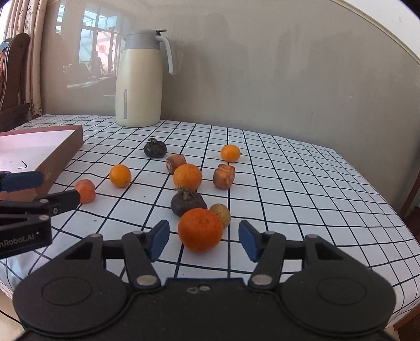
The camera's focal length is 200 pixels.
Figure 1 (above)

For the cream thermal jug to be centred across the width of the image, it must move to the right.
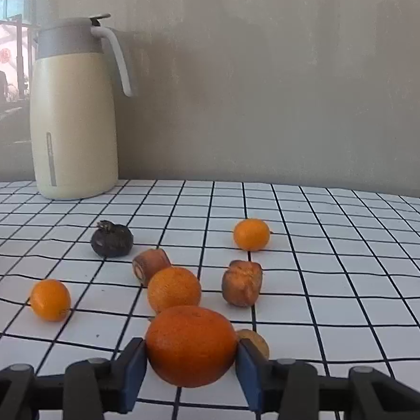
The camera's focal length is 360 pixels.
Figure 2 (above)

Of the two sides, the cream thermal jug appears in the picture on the left.
